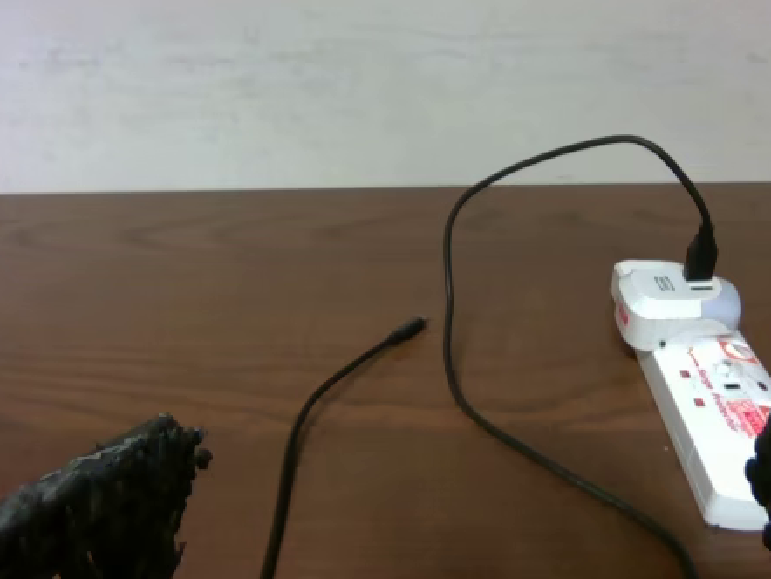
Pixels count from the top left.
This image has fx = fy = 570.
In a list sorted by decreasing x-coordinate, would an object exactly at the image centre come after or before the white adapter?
after

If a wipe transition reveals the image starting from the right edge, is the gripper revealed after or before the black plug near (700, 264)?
after

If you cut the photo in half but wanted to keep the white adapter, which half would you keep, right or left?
right

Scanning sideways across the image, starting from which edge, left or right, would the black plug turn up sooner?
right

